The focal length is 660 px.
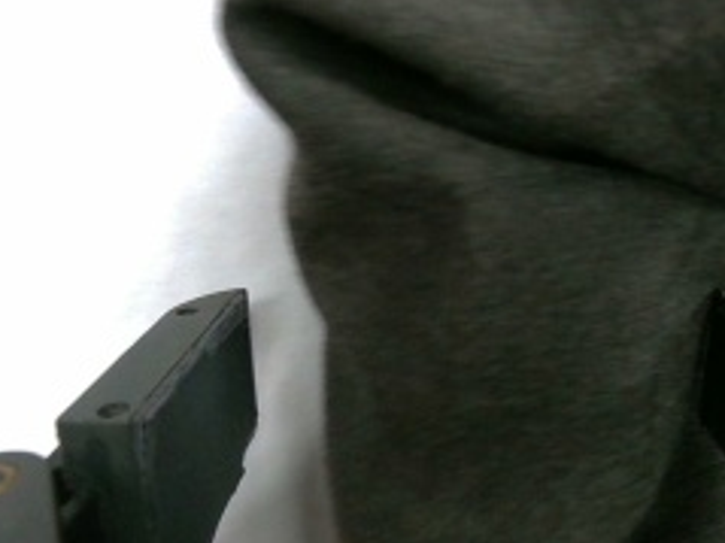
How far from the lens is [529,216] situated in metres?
0.089

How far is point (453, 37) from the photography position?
3.29 inches

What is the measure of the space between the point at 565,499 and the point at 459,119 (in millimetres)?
59

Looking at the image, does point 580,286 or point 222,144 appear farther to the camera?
point 222,144

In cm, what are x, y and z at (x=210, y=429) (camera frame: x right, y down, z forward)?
(-1.9, 2.1, 8.7)

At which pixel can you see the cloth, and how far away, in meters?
(544, 298), 0.090 meters

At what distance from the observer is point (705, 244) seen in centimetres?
10.3

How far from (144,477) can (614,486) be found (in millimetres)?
69

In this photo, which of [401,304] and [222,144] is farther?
[222,144]

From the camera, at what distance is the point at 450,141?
8.9cm

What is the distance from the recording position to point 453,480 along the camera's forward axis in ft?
0.316

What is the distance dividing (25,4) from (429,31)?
0.253ft

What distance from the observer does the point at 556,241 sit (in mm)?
90

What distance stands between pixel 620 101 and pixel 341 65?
3.8 cm

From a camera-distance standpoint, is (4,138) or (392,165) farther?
(4,138)

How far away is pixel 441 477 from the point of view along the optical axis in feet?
0.318

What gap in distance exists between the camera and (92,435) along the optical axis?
70 millimetres

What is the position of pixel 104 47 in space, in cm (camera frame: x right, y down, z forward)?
(-4.6, -4.0, 12.3)
